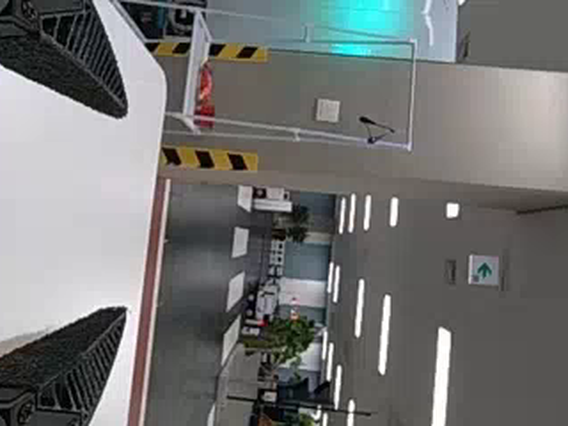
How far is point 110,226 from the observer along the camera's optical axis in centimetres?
49.2

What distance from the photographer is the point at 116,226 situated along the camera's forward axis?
50.7 cm

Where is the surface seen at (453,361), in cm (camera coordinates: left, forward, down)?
(-164.5, 373.7, 144.0)

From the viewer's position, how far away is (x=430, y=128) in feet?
6.98

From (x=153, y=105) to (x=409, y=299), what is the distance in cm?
526.3

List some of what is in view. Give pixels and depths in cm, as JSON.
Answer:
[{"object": "white-framed rack", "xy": [190, 80], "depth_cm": 181.1}, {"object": "white tabletop", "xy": [54, 212], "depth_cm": 37.5}]

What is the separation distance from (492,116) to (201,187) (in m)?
2.88

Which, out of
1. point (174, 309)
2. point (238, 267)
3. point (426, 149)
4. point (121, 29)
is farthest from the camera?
point (238, 267)

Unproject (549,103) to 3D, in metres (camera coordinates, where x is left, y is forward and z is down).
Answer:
(-1.464, 2.118, -0.603)

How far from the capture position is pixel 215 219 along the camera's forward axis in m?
5.03

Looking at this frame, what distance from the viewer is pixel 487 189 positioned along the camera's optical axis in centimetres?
219.6

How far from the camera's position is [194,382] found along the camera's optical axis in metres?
4.57

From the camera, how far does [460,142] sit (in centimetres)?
211.4

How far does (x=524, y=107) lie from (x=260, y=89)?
1.47 m

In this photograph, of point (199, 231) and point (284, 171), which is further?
point (199, 231)

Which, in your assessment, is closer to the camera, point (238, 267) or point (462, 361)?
point (462, 361)

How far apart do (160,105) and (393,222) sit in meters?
6.22

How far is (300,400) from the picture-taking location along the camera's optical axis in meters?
6.28
